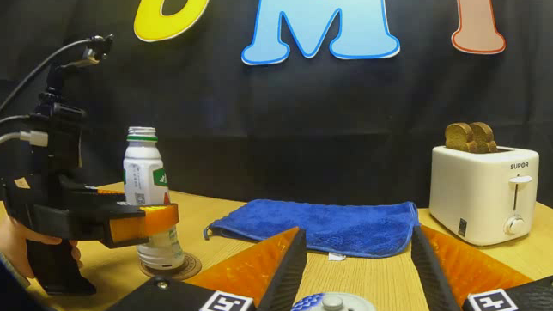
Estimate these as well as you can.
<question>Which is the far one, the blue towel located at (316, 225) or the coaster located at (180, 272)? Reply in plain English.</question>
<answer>Probably the blue towel.</answer>
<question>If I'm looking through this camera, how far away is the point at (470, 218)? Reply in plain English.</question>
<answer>The point at (470, 218) sits about 30.3 cm away.</answer>
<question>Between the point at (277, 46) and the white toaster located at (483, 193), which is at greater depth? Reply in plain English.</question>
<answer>The point at (277, 46) is further.</answer>
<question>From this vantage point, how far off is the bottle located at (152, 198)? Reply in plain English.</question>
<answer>I'd say 29.9 cm.</answer>
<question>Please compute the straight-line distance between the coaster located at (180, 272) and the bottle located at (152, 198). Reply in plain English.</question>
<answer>~12.4 cm</answer>
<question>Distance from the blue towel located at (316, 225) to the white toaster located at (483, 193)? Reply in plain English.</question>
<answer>About 26.4 cm.</answer>
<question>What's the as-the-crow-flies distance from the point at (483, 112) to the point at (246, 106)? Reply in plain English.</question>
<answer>They're about 53.7 cm apart.</answer>
